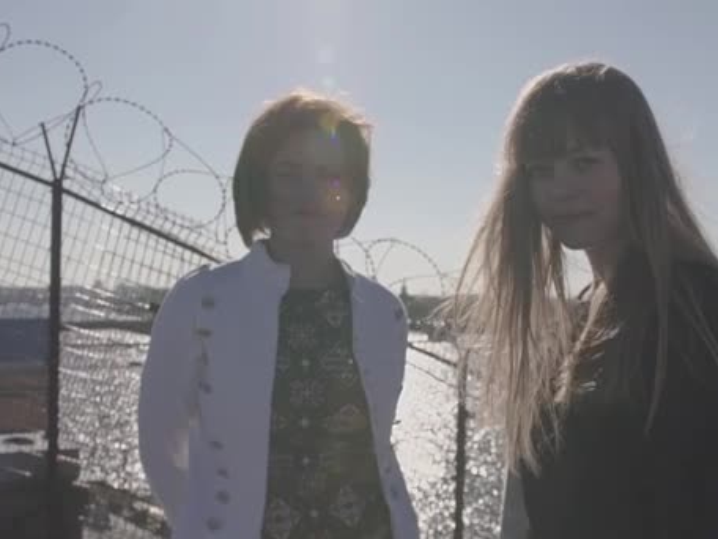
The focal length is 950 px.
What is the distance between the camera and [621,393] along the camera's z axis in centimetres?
168

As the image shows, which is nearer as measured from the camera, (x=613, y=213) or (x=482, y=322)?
(x=613, y=213)

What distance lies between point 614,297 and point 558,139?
0.33 metres

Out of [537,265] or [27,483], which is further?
[27,483]

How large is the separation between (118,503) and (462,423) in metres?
1.71

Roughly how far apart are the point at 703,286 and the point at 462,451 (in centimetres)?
251

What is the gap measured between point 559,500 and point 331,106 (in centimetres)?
113

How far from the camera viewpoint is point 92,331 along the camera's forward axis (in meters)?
4.42

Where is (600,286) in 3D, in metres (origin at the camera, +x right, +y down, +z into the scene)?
(0.52, 0.04, 2.07)

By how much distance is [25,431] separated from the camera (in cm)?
499

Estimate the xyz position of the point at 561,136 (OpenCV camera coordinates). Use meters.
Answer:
(0.40, -0.26, 1.90)

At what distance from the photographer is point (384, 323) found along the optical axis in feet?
8.31

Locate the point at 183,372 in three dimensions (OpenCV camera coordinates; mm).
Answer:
(-436, 256, 2347)

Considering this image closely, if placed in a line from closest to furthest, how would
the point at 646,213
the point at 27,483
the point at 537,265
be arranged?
the point at 646,213, the point at 537,265, the point at 27,483

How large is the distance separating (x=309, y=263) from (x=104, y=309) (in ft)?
6.90

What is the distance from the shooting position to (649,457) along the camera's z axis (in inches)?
64.3

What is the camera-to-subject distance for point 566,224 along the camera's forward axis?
1.95 meters

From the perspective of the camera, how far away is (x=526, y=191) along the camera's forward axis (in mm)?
2080

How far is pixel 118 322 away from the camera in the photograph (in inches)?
169

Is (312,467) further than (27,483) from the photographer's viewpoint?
No

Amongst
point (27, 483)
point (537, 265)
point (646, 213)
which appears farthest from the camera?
point (27, 483)

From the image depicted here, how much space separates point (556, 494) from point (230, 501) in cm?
79

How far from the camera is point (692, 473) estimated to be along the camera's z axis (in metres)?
1.62
